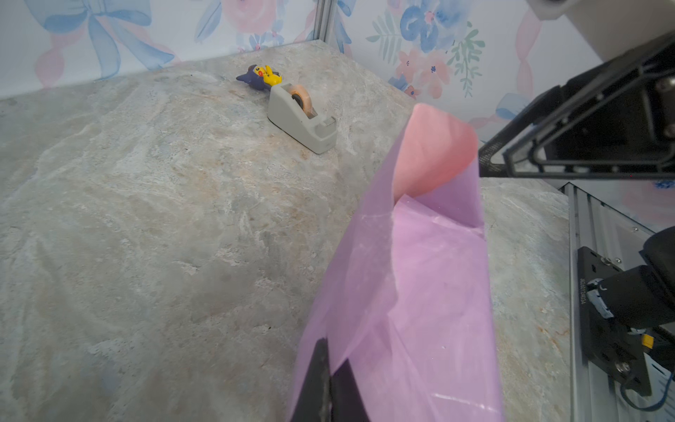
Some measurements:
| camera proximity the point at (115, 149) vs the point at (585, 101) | The point at (585, 101) |
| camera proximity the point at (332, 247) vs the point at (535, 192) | The point at (332, 247) |
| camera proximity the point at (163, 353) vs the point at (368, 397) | The point at (368, 397) |
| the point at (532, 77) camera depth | 493 millimetres |
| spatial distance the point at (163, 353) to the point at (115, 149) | 246 millimetres |
